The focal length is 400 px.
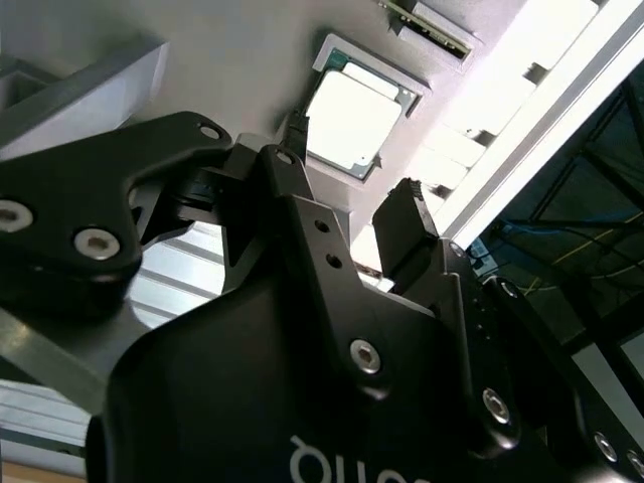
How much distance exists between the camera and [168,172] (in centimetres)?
9.3

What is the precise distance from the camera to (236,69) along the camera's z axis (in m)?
0.201

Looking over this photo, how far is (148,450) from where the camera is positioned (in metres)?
0.049

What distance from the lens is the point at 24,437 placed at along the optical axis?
88.6 centimetres

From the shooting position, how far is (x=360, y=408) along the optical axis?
66 millimetres

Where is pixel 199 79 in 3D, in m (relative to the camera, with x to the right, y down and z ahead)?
(-0.062, -0.082, 0.204)

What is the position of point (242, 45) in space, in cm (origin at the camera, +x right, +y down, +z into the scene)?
(-3.8, -9.5, 19.4)

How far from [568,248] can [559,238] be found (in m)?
0.053

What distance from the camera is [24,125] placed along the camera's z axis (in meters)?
0.112

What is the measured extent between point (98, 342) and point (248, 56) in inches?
6.72

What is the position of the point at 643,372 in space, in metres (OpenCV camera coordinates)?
(0.829, 0.340, 1.009)

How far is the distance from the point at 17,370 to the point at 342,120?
0.553 ft

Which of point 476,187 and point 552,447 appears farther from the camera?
point 476,187

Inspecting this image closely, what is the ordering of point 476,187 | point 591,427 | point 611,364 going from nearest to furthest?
1. point 591,427
2. point 476,187
3. point 611,364

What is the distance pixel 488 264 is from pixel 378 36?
4.188 feet

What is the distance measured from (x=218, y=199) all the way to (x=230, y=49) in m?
0.120

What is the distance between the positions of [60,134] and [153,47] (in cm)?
8.1

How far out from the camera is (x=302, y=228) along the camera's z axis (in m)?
0.088

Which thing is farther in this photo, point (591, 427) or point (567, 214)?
point (567, 214)

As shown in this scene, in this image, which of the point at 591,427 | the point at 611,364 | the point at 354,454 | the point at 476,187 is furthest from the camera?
the point at 611,364

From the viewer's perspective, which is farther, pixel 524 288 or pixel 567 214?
pixel 524 288

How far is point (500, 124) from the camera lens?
220mm

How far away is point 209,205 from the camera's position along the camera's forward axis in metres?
0.109
